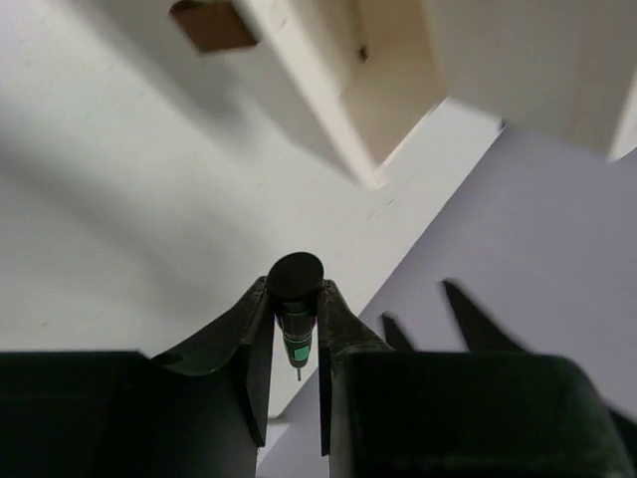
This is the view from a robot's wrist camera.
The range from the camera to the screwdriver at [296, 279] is 0.129 m.
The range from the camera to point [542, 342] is 0.615 m.
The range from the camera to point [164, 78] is 0.278 m.
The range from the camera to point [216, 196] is 0.363 m.
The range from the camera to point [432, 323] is 0.701 m.
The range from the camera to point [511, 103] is 0.198 m.
